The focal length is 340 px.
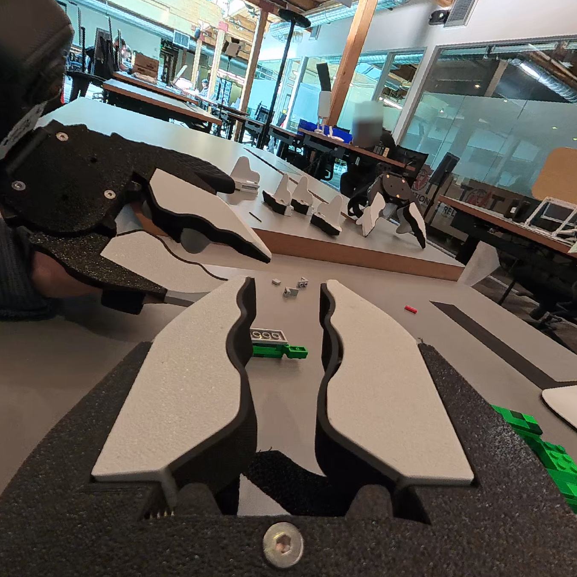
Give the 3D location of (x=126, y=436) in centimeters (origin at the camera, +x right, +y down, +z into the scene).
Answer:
(-3.2, 3.0, 6.7)

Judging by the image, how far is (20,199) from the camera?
18.0 centimetres

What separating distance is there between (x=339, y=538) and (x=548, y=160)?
216.9 centimetres

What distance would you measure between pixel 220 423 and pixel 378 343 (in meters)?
0.05

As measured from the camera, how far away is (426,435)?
0.07 meters

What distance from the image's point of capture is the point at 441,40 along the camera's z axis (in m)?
5.04

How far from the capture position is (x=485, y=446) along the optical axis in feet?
0.22

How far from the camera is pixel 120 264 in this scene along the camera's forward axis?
19.2cm

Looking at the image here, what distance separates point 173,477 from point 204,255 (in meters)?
0.36

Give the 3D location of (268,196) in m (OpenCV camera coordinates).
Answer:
(-0.035, -0.158, 0.615)

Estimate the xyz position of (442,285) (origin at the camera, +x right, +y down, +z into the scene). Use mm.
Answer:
(273, -2, 613)

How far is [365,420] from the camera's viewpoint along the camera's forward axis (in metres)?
0.07

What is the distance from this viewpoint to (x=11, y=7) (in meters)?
0.12

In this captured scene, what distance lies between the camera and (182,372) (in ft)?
0.27

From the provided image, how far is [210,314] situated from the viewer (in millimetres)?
103
